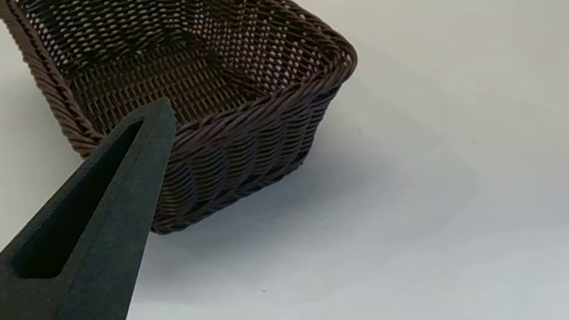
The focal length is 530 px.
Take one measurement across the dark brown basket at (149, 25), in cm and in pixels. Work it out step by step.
True size ≈ 20.2 cm
Edge pixels: (61, 125), (292, 2)
Apparent size = sqrt((292 - 61)^2 + (125 - 2)^2) = 262 px
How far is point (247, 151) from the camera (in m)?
0.351
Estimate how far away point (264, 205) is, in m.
0.399
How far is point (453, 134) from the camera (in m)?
0.462
